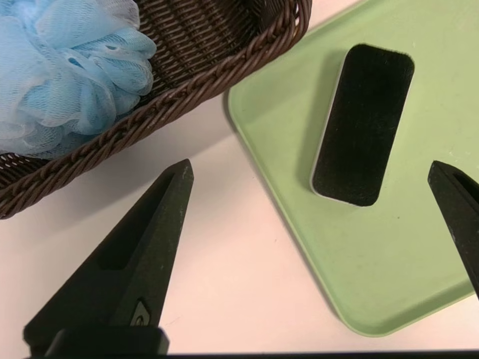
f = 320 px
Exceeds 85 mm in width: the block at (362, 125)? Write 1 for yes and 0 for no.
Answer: 0
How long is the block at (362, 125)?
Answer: Around 126 mm.
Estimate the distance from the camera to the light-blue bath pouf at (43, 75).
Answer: Around 193 mm.
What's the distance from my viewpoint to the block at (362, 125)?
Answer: Around 258 mm.
